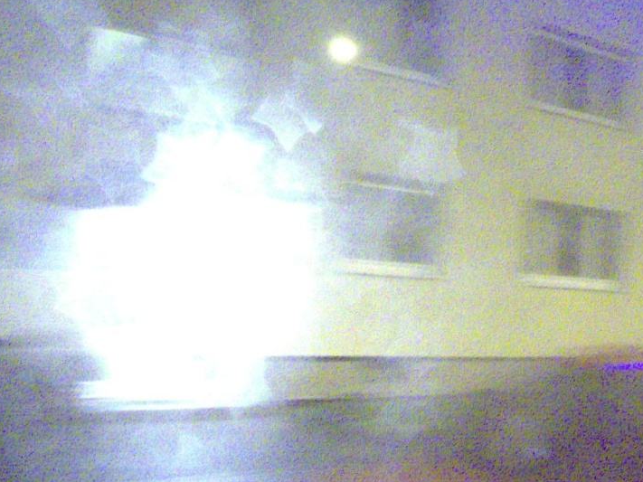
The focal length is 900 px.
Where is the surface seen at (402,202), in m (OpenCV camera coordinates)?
(1.27, -0.57, 13.86)

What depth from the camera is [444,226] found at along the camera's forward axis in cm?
1358

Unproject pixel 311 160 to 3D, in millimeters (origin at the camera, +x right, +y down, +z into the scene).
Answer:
(-106, -1018, 12347)

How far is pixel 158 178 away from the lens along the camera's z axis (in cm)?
1010

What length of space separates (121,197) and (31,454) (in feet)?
11.2

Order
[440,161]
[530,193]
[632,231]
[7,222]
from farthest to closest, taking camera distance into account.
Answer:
[632,231]
[530,193]
[440,161]
[7,222]

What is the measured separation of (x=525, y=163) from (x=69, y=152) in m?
7.23

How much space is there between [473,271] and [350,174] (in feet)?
8.41

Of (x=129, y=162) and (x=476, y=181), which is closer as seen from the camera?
(x=129, y=162)

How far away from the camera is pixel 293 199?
11001 millimetres

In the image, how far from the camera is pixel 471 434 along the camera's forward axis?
364 centimetres

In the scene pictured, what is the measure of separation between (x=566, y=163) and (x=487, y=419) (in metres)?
12.0

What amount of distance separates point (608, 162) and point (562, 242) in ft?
5.04

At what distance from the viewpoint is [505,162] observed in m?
14.2

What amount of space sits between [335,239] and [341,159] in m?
1.06

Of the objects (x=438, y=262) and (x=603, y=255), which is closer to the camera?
(x=438, y=262)

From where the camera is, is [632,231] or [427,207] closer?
[427,207]

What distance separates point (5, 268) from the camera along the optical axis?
1026 cm

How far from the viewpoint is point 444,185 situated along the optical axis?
1366 cm

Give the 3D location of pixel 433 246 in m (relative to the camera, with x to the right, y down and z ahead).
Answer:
(1.74, 0.08, 13.69)

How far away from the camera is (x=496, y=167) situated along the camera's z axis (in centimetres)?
1406

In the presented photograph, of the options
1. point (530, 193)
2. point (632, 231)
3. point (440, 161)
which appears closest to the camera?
point (440, 161)

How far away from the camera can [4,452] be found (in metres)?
8.19
